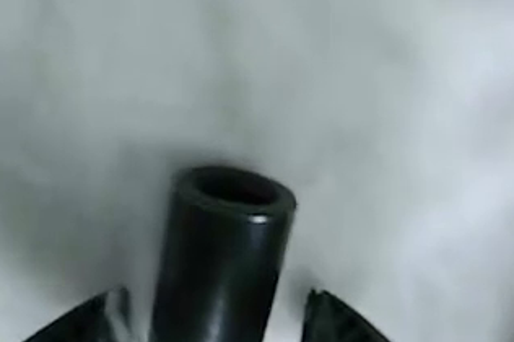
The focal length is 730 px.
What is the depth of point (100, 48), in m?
0.123
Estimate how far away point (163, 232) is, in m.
0.139
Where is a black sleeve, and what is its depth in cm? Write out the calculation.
Position in the image: (217, 285)
Endpoints: (157, 277), (273, 305)
Size in the image = √((273 − 157)² + (305 − 277)²) = 119 px
Actual size ≈ 2.1 cm
Distance from the camera = focal length × actual size ÷ size in the image = 730 × 2.1 ÷ 119 = 12.9 cm
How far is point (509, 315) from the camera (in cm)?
14.5
